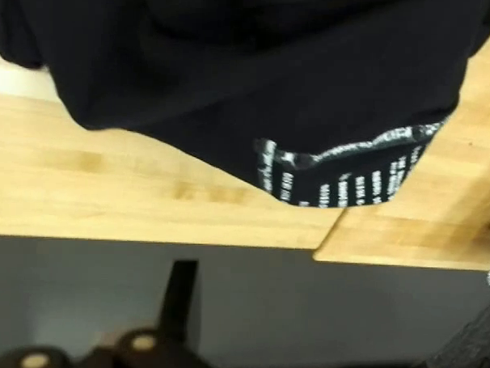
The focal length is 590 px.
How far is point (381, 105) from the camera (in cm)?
46.1
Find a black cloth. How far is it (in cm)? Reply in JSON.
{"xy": [257, 69], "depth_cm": 42.7}
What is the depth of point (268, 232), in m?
0.707
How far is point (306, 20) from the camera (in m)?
0.415
